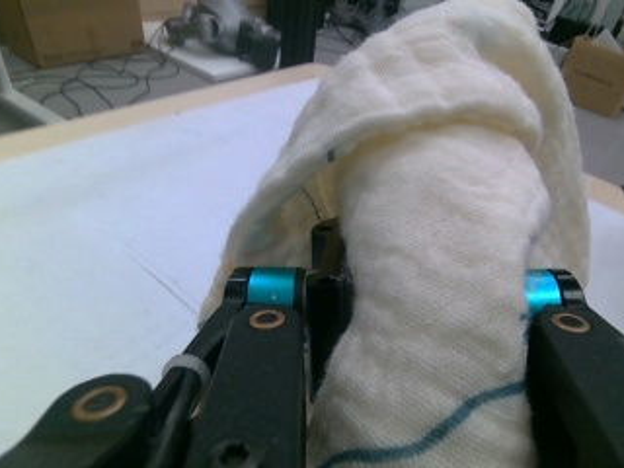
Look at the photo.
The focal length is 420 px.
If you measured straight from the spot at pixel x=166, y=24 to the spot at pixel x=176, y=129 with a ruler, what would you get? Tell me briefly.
Roughly 236.7 centimetres in a straight line.
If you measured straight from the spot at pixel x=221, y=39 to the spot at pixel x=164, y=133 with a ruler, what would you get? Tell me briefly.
Roughly 216.1 centimetres in a straight line.
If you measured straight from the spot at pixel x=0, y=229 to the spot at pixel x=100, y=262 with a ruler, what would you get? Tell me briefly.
Roughly 6.6 centimetres in a straight line.
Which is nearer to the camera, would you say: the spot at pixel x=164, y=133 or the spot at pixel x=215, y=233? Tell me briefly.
That's the spot at pixel x=215, y=233.
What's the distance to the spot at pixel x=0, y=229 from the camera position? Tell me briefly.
It's 26.4 centimetres away.
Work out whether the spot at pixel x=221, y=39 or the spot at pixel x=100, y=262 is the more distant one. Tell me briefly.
the spot at pixel x=221, y=39
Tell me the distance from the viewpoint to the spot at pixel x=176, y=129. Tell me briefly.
Its depth is about 38.0 centimetres.
